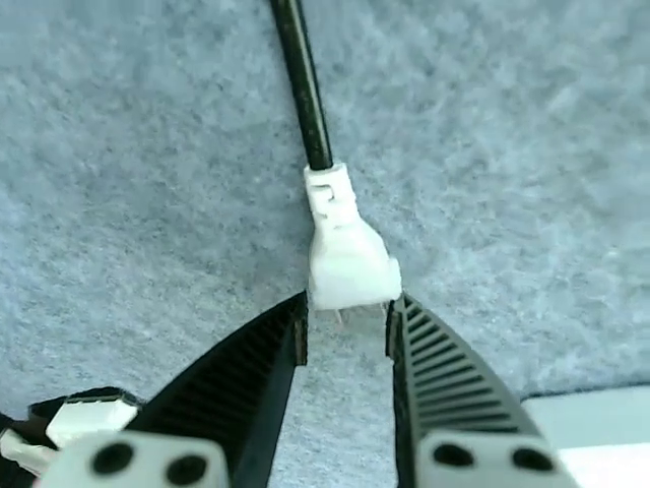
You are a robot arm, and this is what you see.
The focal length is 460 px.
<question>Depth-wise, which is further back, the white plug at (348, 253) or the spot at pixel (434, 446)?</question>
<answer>The white plug at (348, 253) lies farther out.</answer>
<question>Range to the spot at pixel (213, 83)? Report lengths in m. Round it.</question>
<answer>That's 0.10 metres.</answer>
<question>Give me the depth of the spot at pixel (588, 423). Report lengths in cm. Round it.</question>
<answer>About 13 centimetres.</answer>
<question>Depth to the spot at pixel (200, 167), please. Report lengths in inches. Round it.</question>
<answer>4 inches or so.</answer>
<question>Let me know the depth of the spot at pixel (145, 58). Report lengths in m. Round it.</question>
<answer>0.10 metres, roughly.</answer>
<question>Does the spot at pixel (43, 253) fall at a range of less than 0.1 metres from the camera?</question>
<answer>No.</answer>
